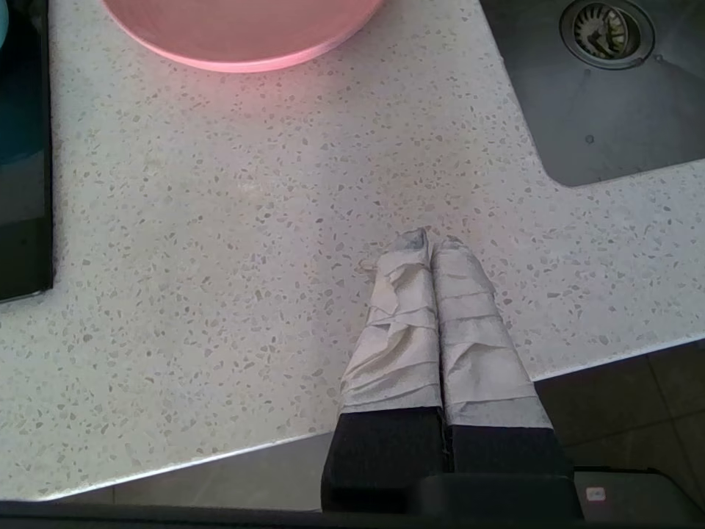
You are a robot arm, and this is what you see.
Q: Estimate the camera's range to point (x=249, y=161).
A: 11.6 in
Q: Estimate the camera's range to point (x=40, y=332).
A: 10.7 in
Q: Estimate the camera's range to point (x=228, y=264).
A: 10.8 in
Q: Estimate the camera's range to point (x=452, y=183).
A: 10.8 in
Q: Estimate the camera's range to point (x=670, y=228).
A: 10.0 in
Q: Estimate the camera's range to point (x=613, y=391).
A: 40.9 in
